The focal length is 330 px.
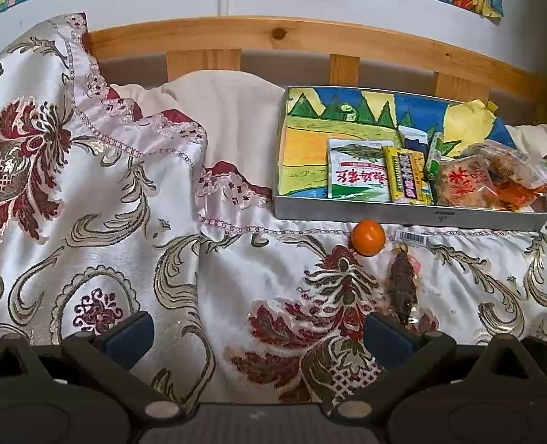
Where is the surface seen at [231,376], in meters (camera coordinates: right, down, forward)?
(-0.026, 0.098, 0.192)

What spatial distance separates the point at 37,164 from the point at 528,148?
0.654m

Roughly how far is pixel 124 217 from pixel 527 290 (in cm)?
38.7

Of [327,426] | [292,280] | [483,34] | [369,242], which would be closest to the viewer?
[327,426]

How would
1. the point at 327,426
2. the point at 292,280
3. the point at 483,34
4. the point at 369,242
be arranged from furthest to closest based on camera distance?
1. the point at 483,34
2. the point at 369,242
3. the point at 292,280
4. the point at 327,426

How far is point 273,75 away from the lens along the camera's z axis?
0.483 meters

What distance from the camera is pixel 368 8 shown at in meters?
0.461

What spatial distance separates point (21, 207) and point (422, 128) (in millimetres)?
517

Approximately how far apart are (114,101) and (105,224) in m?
0.220

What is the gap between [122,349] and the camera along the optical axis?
101mm

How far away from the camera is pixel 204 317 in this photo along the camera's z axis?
0.233m

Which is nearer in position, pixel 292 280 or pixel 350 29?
pixel 292 280

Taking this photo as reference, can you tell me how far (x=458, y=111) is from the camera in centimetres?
45.8

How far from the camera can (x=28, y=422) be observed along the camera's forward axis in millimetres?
41

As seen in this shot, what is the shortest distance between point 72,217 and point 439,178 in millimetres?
388

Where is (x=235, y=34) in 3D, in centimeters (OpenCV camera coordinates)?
(-5.4, -28.4, 43.7)

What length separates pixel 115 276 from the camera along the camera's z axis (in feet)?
0.692

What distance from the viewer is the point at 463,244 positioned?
0.304m

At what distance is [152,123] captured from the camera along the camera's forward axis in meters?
0.347

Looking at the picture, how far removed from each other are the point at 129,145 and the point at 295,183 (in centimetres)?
19.6

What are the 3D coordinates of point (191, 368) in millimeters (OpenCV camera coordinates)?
(-48, 86, 176)

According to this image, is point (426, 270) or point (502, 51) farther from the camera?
point (502, 51)

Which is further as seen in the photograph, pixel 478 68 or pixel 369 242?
pixel 478 68
